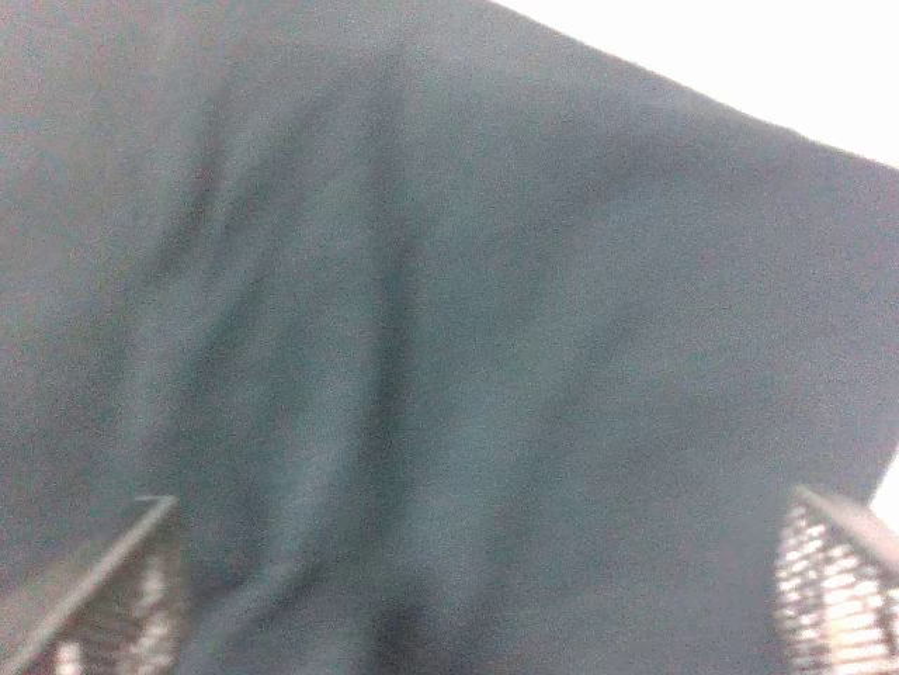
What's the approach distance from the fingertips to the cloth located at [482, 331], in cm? 8.9 cm or so.
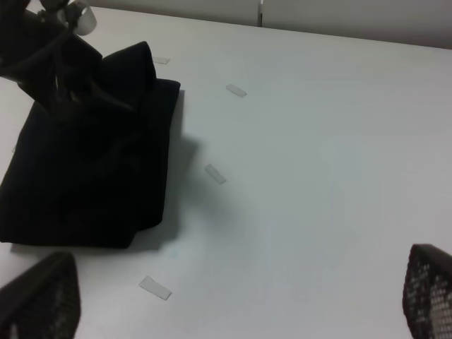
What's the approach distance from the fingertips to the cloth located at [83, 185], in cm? 27.6 cm or so.
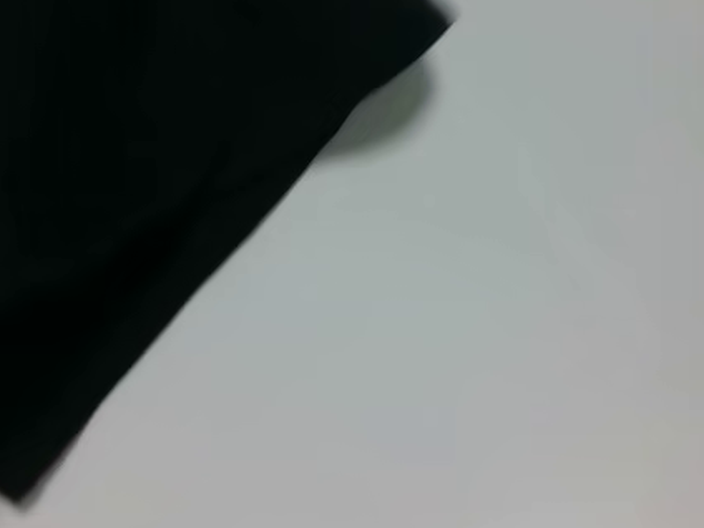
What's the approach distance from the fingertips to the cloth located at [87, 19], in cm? 18.9 cm or so.
